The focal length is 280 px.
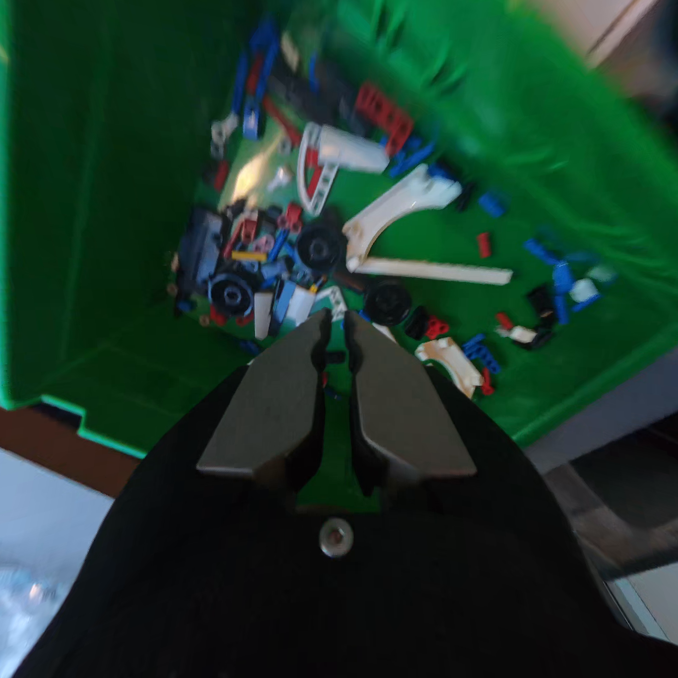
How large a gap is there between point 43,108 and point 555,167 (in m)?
0.163

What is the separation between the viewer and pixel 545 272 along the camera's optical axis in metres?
0.190

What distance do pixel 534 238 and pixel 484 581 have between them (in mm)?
194

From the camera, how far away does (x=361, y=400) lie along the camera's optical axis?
0.269ft

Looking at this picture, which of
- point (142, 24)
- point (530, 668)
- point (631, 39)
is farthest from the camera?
point (631, 39)

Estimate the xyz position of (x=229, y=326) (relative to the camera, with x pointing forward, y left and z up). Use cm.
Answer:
(22.0, 8.5, 0.9)

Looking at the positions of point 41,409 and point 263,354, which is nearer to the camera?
point 263,354

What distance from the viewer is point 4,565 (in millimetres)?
278

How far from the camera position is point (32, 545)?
0.849 ft

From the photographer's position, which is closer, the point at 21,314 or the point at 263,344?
the point at 21,314

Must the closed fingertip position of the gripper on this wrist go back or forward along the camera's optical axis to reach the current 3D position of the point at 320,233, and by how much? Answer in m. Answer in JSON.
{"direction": "forward", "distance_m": 0.024}

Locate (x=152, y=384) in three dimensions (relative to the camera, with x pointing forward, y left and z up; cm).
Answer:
(17.2, 11.3, -2.8)

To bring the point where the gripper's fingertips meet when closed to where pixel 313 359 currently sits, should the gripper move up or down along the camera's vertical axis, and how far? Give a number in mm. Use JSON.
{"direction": "down", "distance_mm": 22}

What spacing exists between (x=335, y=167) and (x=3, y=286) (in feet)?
0.504

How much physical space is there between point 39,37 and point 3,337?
0.337 ft

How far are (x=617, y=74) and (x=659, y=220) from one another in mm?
112

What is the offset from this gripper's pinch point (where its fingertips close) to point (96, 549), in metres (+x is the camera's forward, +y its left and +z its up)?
(-0.101, 0.044, -0.053)

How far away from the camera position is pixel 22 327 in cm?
11.7

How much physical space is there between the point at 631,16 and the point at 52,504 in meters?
0.453

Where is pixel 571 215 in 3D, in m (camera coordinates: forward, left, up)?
(0.123, -0.101, 0.053)

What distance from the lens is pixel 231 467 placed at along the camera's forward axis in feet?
0.213

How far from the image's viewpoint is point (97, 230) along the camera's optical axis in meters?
0.123

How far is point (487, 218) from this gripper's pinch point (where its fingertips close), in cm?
11.1

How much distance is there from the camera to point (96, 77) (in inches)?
3.55

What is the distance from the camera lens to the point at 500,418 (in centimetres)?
22.0

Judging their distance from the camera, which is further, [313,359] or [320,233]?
[320,233]

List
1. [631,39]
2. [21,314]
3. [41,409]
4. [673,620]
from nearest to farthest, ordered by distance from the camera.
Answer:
[21,314] → [631,39] → [41,409] → [673,620]
